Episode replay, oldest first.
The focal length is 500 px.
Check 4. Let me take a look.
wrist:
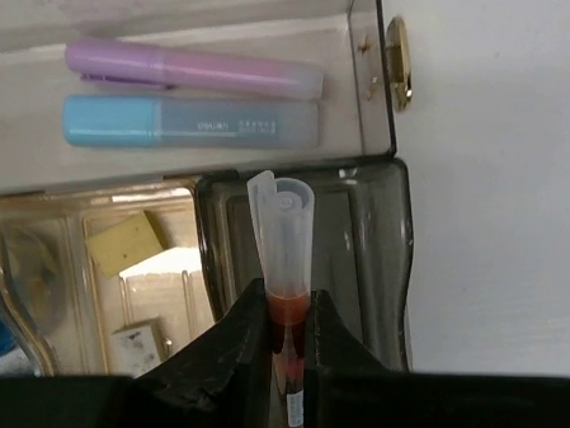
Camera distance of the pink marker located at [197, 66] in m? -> 0.224
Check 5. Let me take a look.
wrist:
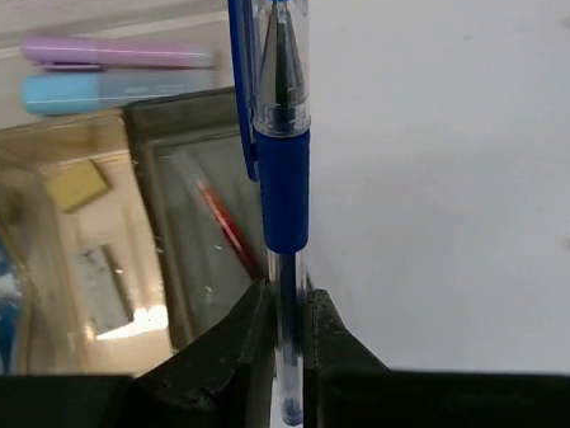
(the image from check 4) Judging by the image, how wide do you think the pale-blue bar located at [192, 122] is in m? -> 0.023
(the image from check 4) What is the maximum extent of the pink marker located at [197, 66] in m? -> 0.117
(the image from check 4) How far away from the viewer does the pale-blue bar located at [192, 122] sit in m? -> 0.230
